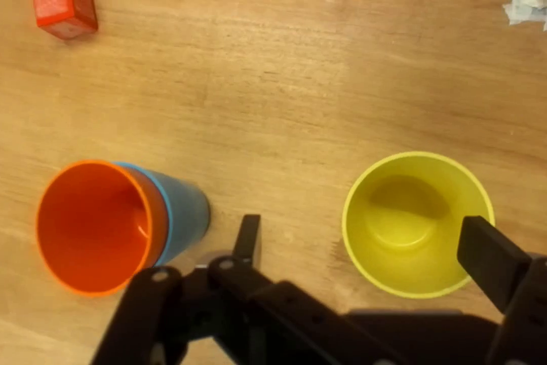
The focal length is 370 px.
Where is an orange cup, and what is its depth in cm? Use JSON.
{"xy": [102, 219], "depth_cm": 26.5}
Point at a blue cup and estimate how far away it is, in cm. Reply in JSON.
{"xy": [185, 199], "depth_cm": 25.7}
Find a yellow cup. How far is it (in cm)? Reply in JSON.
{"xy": [417, 191], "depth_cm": 27.1}
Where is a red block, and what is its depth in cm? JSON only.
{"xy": [66, 16], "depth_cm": 30.1}
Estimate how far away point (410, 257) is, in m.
0.26
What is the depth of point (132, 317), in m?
0.09
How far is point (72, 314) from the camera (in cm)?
33.3
